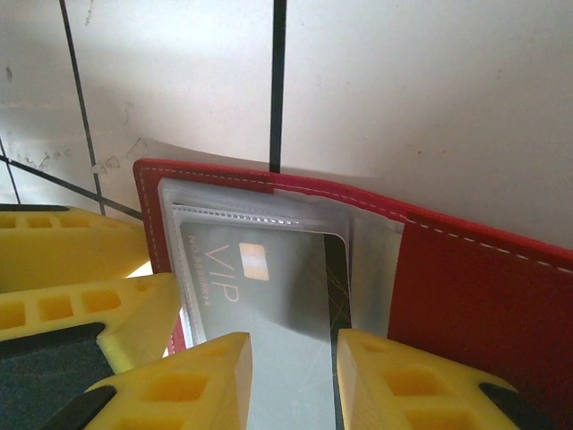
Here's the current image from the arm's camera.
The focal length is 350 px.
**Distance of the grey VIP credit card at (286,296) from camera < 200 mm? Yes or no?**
Yes

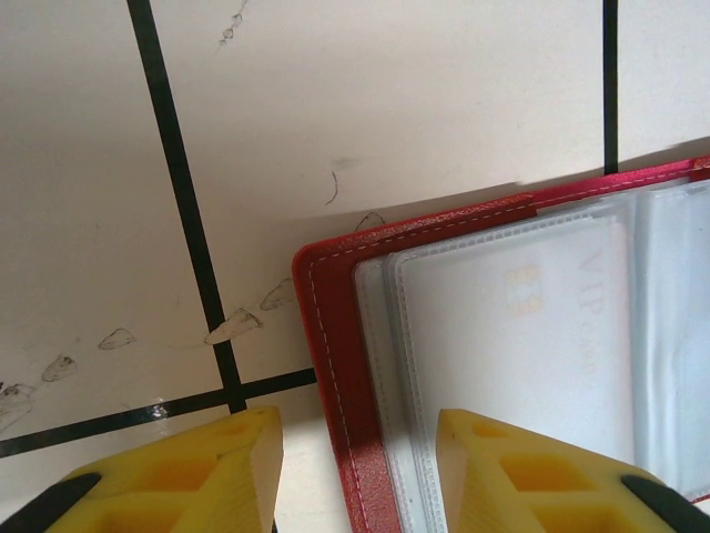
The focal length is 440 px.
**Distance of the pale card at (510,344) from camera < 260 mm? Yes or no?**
Yes

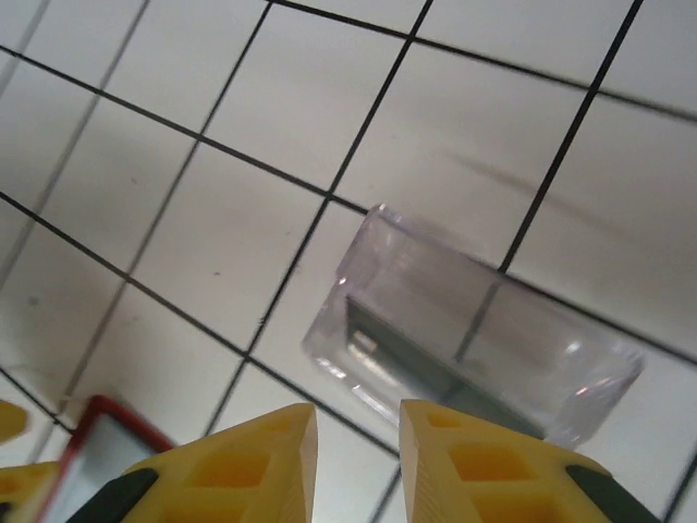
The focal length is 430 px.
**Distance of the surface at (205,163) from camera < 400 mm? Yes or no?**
Yes

